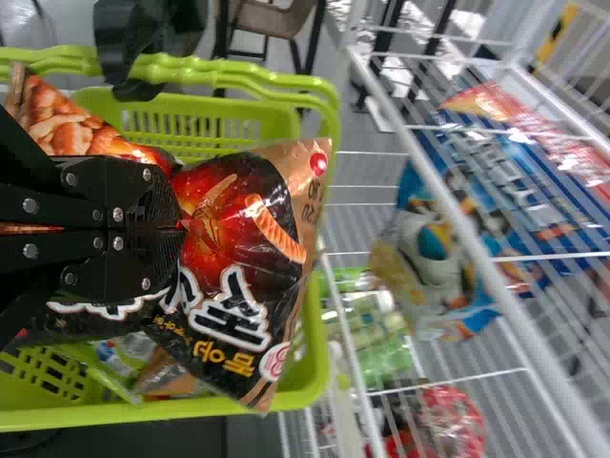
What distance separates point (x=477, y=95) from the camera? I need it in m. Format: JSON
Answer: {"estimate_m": 0.49}
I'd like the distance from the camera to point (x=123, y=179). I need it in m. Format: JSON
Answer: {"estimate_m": 0.13}
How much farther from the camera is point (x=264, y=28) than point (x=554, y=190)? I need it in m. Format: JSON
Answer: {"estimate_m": 1.27}
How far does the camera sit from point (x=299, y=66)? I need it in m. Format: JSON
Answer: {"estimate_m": 2.07}
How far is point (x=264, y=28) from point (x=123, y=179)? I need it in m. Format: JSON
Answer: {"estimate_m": 1.78}
